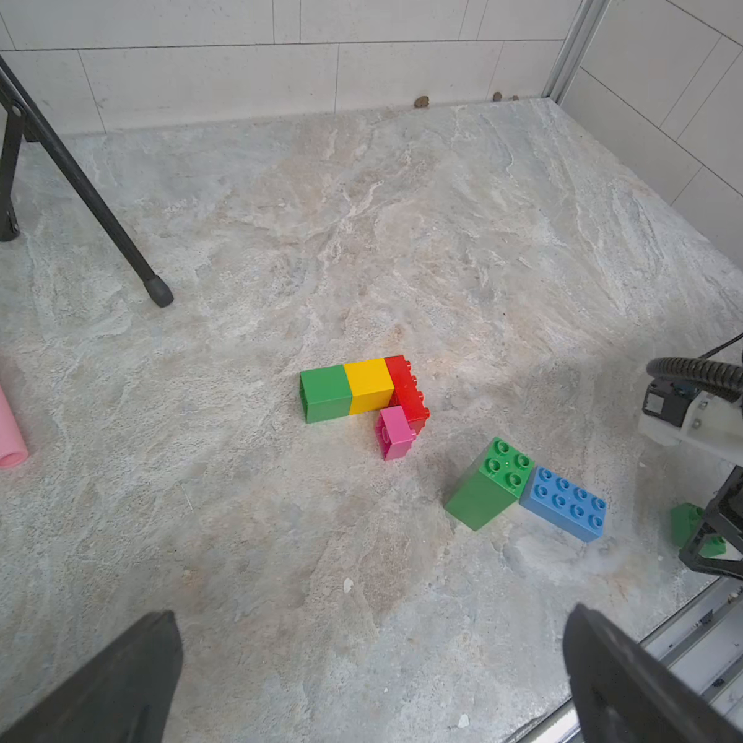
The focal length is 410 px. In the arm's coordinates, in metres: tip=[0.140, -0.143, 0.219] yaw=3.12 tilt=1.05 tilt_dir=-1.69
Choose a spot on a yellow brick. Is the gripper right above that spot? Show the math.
Yellow brick: pixel (371, 385)
Going straight down, the gripper lands at: (317, 659)
Offset right in the picture ≈ 0.030 m
Offset up in the picture ≈ 0.186 m
Picture right, in the arm's axes = (cos(yaw), sin(yaw)) = (cos(3.12), sin(3.12)) = (-1.000, 0.022)
Picture up, in the arm's axes = (-sin(yaw), cos(yaw)) = (-0.022, -1.000)
Move = offset right · picture right + offset up · picture up = 0.030 · (-1.000, 0.022) + 0.186 · (-0.022, -1.000) = (-0.034, -0.185) m
Goal = tip + move = (0.140, -0.143) + (-0.034, -0.185) = (0.106, -0.328) m
Distance to move = √((-0.034)² + (-0.185)²) = 0.188 m
Lined up (within 0.02 m)? 0.188 ≥ 0.02, so no
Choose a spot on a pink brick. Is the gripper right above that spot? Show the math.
Pink brick: pixel (396, 437)
Going straight down, the gripper lands at: (317, 659)
Offset right in the picture ≈ 0.051 m
Offset up in the picture ≈ 0.142 m
Picture right, in the arm's axes = (cos(yaw), sin(yaw)) = (cos(3.12), sin(3.12)) = (-1.000, 0.022)
Picture up, in the arm's axes = (-sin(yaw), cos(yaw)) = (-0.022, -1.000)
Move = offset right · picture right + offset up · picture up = 0.051 · (-1.000, 0.022) + 0.142 · (-0.022, -1.000) = (-0.054, -0.141) m
Goal = tip + move = (0.140, -0.143) + (-0.054, -0.141) = (0.086, -0.284) m
Distance to move = √((-0.054)² + (-0.141)²) = 0.151 m
Lined up (within 0.02 m)? 0.151 ≥ 0.02, so no
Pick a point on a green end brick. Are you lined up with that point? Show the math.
Green end brick: pixel (491, 486)
Going straight down, the gripper lands at: (317, 659)
Offset right in the picture ≈ 0.107 m
Offset up in the picture ≈ 0.093 m
Picture right, in the arm's axes = (cos(yaw), sin(yaw)) = (cos(3.12), sin(3.12)) = (-1.000, 0.022)
Picture up, in the arm's axes = (-sin(yaw), cos(yaw)) = (-0.022, -1.000)
Move = offset right · picture right + offset up · picture up = 0.107 · (-1.000, 0.022) + 0.093 · (-0.022, -1.000) = (-0.109, -0.091) m
Goal = tip + move = (0.140, -0.143) + (-0.109, -0.091) = (0.031, -0.234) m
Distance to move = √((-0.109)² + (-0.091)²) = 0.142 m
Lined up (within 0.02 m)? 0.142 ≥ 0.02, so no
